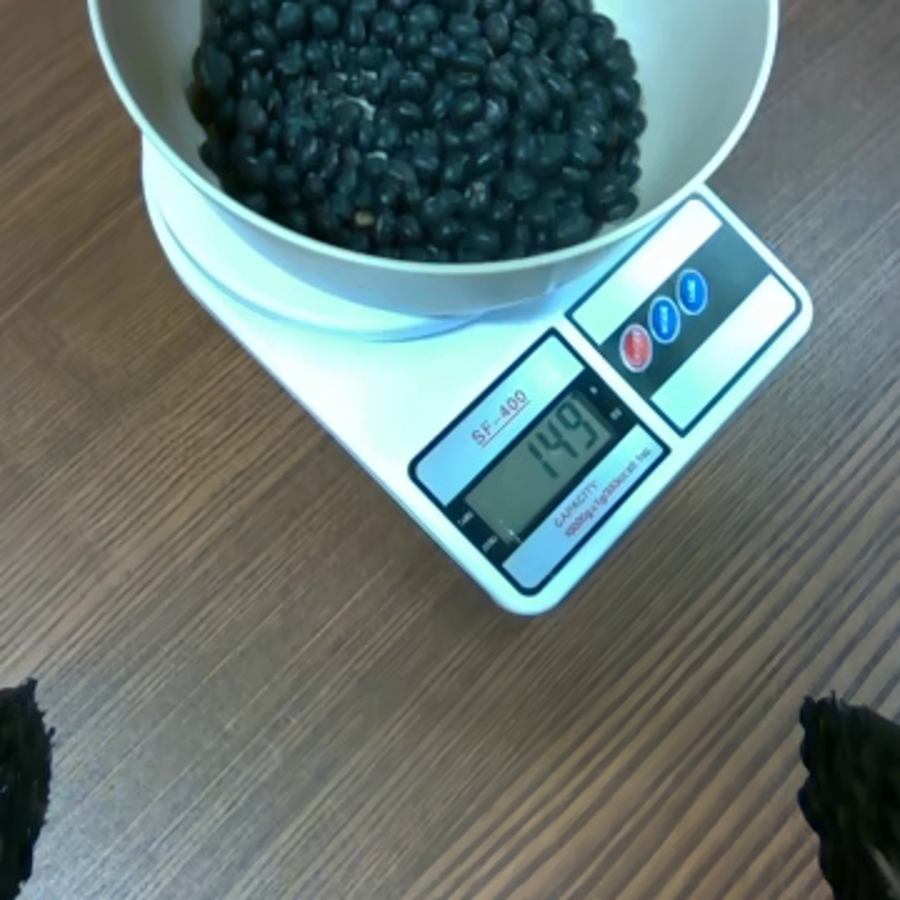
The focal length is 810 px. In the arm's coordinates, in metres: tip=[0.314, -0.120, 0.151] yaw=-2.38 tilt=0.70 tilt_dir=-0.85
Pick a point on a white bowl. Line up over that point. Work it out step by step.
White bowl: at (701, 38)
Where the gripper would land: (419, 688)
Offset right in the picture: about 0.075 m
Offset up in the picture: about 0.179 m
Picture right, in the arm's axes = (cos(yaw), sin(yaw)) = (cos(-2.38), sin(-2.38)) = (-0.724, -0.690)
Picture up, in the arm's axes = (-sin(yaw), cos(yaw)) = (0.690, -0.724)
Move = offset right * picture right + offset up * picture up = 0.075 * (-0.724, -0.690) + 0.179 * (0.690, -0.724) = (0.069, -0.181) m
Target = tip + move = (0.314, -0.120) + (0.069, -0.181) = (0.383, -0.301) m
Length of the move = sqrt(0.069^2 + (-0.181)^2) = 0.194 m
Lined up before moving (within 0.02 m)? 0.194 >= 0.02, so no
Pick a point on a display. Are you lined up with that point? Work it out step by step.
Display: at (528, 478)
Where the gripper would land: (419, 688)
Offset right in the picture: about 0.032 m
Offset up in the picture: about 0.063 m
Picture right, in the arm's axes = (cos(yaw), sin(yaw)) = (cos(-2.38), sin(-2.38)) = (-0.724, -0.690)
Picture up, in the arm's axes = (-sin(yaw), cos(yaw)) = (0.690, -0.724)
Move = offset right * picture right + offset up * picture up = 0.032 * (-0.724, -0.690) + 0.063 * (0.690, -0.724) = (0.020, -0.068) m
Target = tip + move = (0.314, -0.120) + (0.020, -0.068) = (0.334, -0.188) m
Length of the move = sqrt(0.020^2 + (-0.068)^2) = 0.071 m
Lined up (within 0.02 m)? 0.071 >= 0.02, so no
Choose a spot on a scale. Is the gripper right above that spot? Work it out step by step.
Scale: at (528, 413)
Where the gripper would land: (419, 688)
Offset right in the picture: about 0.033 m
Offset up in the picture: about 0.084 m
Picture right, in the arm's axes = (cos(yaw), sin(yaw)) = (cos(-2.38), sin(-2.38)) = (-0.724, -0.690)
Picture up, in the arm's axes = (-sin(yaw), cos(yaw)) = (0.690, -0.724)
Move = offset right * picture right + offset up * picture up = 0.033 * (-0.724, -0.690) + 0.084 * (0.690, -0.724) = (0.034, -0.084) m
Target = tip + move = (0.314, -0.120) + (0.034, -0.084) = (0.348, -0.204) m
Length of the move = sqrt(0.034^2 + (-0.084)^2) = 0.091 m
Lined up (within 0.02 m)? 0.091 >= 0.02, so no
